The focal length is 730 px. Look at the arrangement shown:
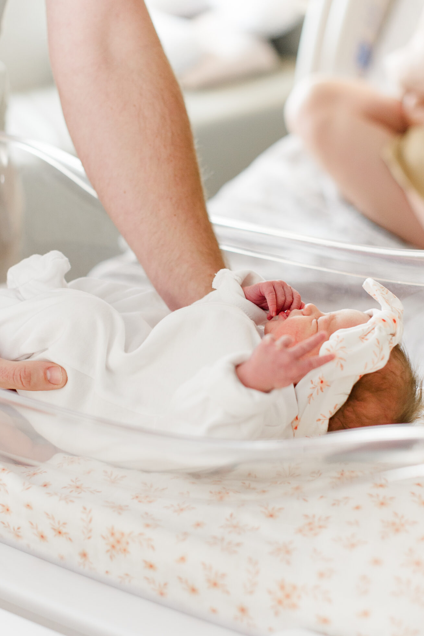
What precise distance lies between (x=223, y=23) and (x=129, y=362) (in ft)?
7.09

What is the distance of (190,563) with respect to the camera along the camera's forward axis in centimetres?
51

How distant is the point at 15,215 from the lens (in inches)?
39.3

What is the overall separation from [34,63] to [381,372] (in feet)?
6.48

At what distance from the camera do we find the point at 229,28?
8.21ft

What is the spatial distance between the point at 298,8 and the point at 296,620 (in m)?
2.37

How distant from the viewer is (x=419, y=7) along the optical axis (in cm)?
197

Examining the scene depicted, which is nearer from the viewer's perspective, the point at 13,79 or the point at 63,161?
the point at 63,161

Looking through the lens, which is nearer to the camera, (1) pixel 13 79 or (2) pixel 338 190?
(2) pixel 338 190

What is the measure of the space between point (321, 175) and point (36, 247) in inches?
36.5

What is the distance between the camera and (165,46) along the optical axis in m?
2.24

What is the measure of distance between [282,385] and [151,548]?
0.50 ft

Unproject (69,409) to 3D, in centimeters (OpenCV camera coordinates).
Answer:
(-10, 7, 52)

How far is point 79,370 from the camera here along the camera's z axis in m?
0.60

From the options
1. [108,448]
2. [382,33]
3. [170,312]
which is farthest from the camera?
[382,33]

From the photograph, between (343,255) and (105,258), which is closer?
(343,255)

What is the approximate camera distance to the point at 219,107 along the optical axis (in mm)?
2288

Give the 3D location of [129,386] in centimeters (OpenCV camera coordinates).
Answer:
(-7, 6, 60)

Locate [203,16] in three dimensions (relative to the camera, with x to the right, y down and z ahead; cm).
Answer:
(-3, -104, 253)

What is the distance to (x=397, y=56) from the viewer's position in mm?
1786

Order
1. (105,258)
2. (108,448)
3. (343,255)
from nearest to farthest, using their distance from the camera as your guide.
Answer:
(108,448), (343,255), (105,258)

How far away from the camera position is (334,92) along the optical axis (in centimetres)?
171

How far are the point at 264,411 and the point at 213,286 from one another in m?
0.17
